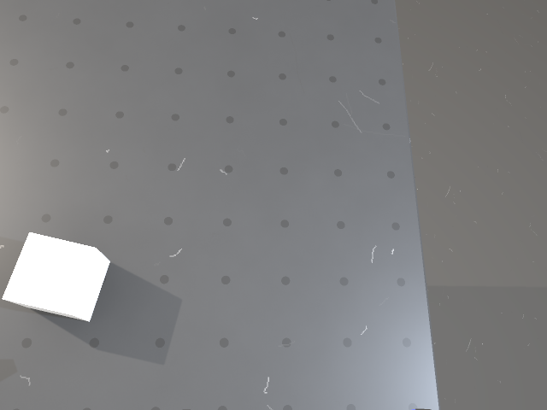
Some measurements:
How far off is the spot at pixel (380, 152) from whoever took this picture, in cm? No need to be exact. Estimated at 35 centimetres.
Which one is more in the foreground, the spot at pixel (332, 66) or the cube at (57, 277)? The cube at (57, 277) is nearer the lens.
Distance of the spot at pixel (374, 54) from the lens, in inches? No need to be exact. Close to 15 inches.
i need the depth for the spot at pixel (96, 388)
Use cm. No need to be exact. It's 28 centimetres away.
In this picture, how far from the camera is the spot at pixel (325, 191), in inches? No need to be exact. 13 inches, roughly.
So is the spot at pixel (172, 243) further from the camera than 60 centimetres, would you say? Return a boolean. False
